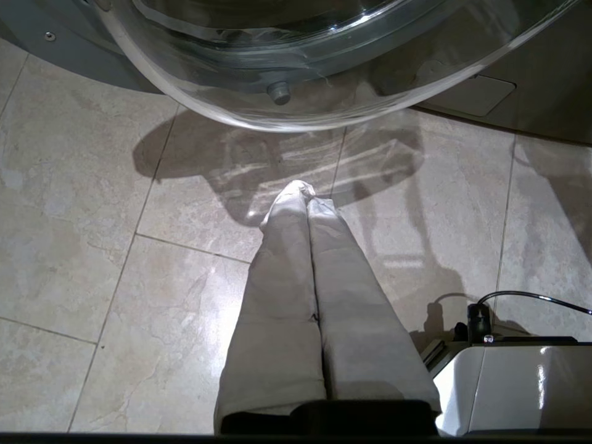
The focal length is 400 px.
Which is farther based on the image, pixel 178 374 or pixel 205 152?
pixel 205 152

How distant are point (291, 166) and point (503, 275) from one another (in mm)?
443

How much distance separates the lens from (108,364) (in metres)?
0.67

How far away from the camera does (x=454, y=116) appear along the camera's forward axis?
32.96 inches

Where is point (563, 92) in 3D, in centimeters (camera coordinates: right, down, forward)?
(43.8, -21.2, 68.9)

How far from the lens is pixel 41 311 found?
2.257 ft

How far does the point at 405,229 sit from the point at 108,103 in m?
0.64

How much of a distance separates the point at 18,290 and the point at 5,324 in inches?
2.43

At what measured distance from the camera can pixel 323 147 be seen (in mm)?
800

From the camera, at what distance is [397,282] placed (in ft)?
2.46

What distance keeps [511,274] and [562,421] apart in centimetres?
32.1

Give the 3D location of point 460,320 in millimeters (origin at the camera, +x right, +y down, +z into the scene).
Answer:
(293, 177, 740)

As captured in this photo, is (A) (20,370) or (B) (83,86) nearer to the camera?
(A) (20,370)

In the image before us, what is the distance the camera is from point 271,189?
77.1cm

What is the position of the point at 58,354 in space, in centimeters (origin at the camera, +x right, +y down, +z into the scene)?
(-41.9, 23.3, 67.3)

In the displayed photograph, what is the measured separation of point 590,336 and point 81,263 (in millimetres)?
934

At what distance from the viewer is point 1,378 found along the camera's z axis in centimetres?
65.7

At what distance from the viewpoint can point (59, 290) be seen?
2.292ft

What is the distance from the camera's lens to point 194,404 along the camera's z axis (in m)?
0.67

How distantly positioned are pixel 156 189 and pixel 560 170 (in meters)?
0.79
